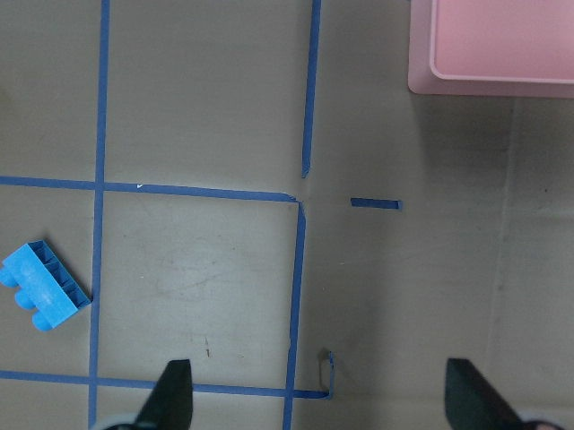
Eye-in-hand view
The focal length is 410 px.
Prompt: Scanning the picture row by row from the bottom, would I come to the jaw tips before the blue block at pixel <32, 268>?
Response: yes

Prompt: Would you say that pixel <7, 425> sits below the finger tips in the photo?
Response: yes

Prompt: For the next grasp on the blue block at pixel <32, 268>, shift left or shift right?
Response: left

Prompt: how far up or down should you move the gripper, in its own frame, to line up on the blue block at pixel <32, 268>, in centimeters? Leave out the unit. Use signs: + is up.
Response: -3.6

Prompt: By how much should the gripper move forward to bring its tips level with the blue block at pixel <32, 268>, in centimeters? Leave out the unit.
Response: 31.4

